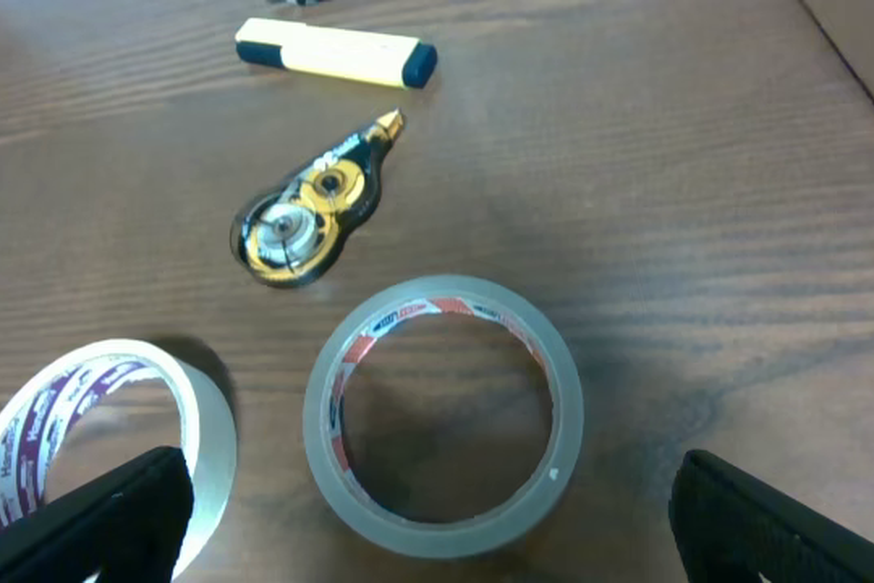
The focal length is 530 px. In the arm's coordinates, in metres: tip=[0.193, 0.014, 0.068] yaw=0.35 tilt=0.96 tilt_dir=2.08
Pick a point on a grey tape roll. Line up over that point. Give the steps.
Grey tape roll: at (439, 293)
Spot straight below the gripper: (474, 515)
Error right in the picture ≈ -0.011 m
Error up in the picture ≈ 0.075 m
Picture right, in the arm's axes = (cos(yaw), sin(yaw)) = (cos(0.35), sin(0.35)) = (0.939, 0.343)
Picture up, in the arm's axes = (-sin(yaw), cos(yaw)) = (-0.343, 0.939)
Move = error right * picture right + error up * picture up = -0.011 * (0.939, 0.343) + 0.075 * (-0.343, 0.939) = (-0.036, 0.067) m
Target = tip + move = (0.193, 0.014) + (-0.036, 0.067) = (0.157, 0.081) m
Distance to move = sqrt((-0.036)^2 + 0.067^2) = 0.076 m
Lined up before the move (within 0.02 m)? 0.076 >= 0.02, so no
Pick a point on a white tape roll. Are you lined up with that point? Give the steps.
White tape roll: at (115, 363)
Spot straight below the gripper: (474, 515)
Error right in the picture ≈ -0.139 m
Error up in the picture ≈ 0.055 m
Picture right, in the arm's axes = (cos(yaw), sin(yaw)) = (cos(0.35), sin(0.35)) = (0.939, 0.343)
Picture up, in the arm's axes = (-sin(yaw), cos(yaw)) = (-0.343, 0.939)
Move = error right * picture right + error up * picture up = -0.139 * (0.939, 0.343) + 0.055 * (-0.343, 0.939) = (-0.149, 0.004) m
Target = tip + move = (0.193, 0.014) + (-0.149, 0.004) = (0.044, 0.018) m
Distance to move = sqrt((-0.149)^2 + 0.004^2) = 0.149 m
Lined up (within 0.02 m)? 0.149 >= 0.02, so no
